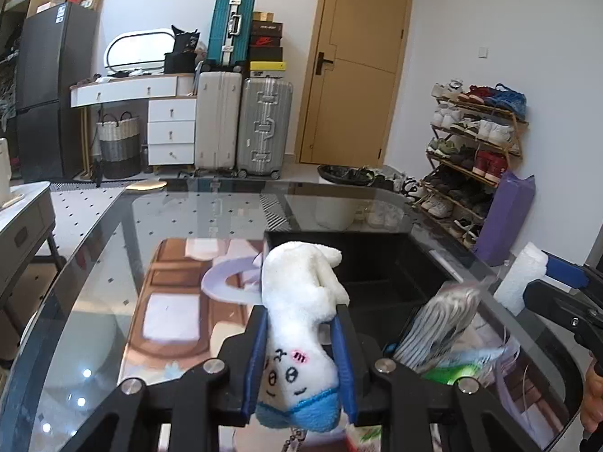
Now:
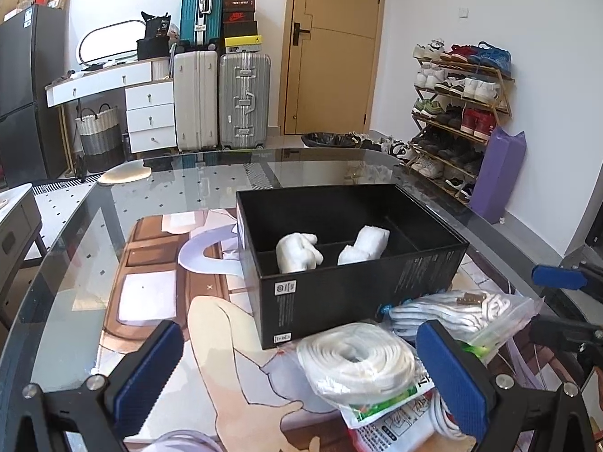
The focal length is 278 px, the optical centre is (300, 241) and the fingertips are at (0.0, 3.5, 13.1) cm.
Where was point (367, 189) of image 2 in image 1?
[382, 237]
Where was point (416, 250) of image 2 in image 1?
[423, 296]
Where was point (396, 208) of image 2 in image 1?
[406, 255]
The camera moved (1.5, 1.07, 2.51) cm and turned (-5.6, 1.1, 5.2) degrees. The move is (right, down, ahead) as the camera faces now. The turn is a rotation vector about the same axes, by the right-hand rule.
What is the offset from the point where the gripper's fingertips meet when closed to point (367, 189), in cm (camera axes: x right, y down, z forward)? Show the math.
In image 1: (382, 237)
Lens distortion: small
Without the rotation = (382, 237) rotated by (5.6, -1.1, -5.2) degrees = (375, 203)
Shift in y = 203 - 189 = 14 px
Pixels from centre = 203 - 241 = -38 px
Depth = (focal length * move down - pixels from centre * move ahead) / shift = (278 * 1.07 - (-38) * 2.51) / 14 = (297.46 - (-95.38)) / 14 = 392.84 / 14 = 28.1 cm
Right of the camera: about 7.0 cm
Down from the camera: about -5.4 cm
Offset = (right, down, depth) - fingertips = (7.0, -5.4, 28.1) - (0.0, 3.5, 13.1) = (7.0, -8.9, 15.0) cm
Would closing now pinch that exact spot? no
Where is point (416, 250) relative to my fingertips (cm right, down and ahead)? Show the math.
In image 1: (423, 296)
Lens distortion: small
Without the rotation = (423, 296) rotated by (5.6, -1.1, -5.2) degrees = (418, 257)
Shift in y = 257 - 250 = 7 px, too small to triangulate
Depth: about 26.3 cm
Right of the camera: about 11.7 cm
Down from the camera: about 0.9 cm
Offset = (right, down, depth) - fingertips = (11.7, 0.9, 26.3) - (0.0, 3.5, 13.1) = (11.7, -2.6, 13.2) cm
Would closing now pinch that exact spot? no
